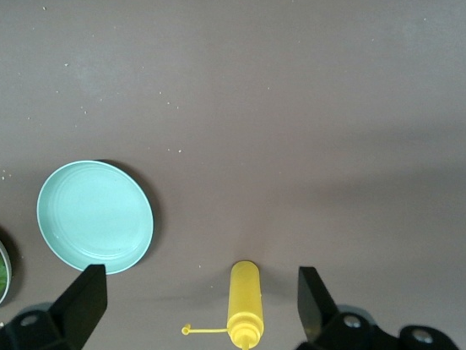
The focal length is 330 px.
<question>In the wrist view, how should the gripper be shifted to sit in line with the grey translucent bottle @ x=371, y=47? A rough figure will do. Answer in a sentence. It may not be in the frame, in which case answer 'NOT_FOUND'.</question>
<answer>NOT_FOUND</answer>
